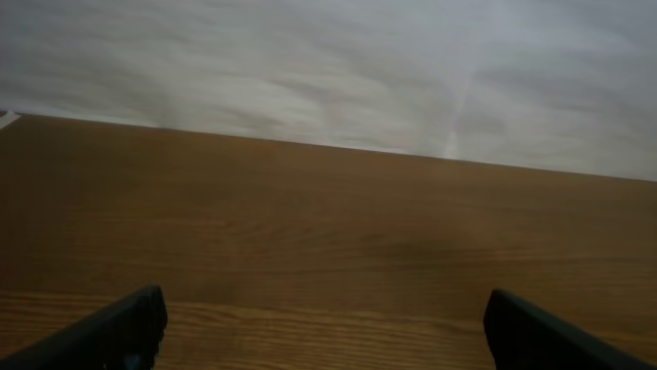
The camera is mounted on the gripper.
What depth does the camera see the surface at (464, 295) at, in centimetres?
~34.2 centimetres
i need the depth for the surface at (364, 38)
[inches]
~21.3 inches
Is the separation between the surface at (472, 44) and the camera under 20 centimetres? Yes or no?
No
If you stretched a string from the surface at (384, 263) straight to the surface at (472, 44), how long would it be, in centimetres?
~40.8 centimetres
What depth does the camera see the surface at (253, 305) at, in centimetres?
~30.1 centimetres
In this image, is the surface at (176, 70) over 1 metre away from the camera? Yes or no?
No
